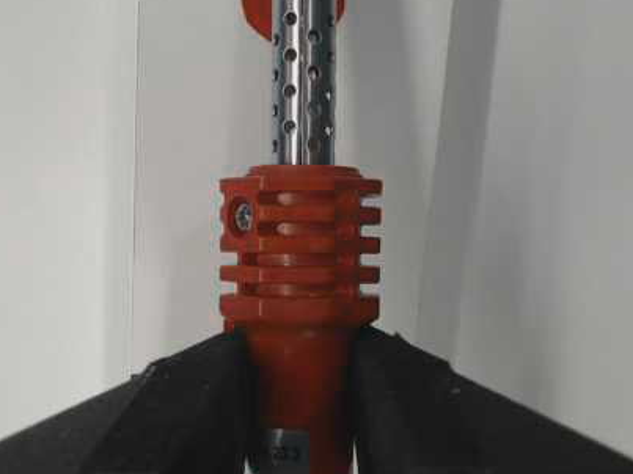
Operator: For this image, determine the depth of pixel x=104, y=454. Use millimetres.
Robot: Approximately 88mm.
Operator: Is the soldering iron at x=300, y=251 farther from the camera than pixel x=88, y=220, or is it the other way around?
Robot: I think pixel x=88, y=220.
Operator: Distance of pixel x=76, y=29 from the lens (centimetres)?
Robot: Roughly 20.4cm from the viewpoint.
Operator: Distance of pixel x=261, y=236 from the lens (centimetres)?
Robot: It's 14.7cm away.
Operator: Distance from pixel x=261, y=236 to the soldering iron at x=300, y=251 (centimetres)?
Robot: Roughly 0.6cm.
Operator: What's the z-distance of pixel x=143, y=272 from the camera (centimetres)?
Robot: Roughly 20.5cm.
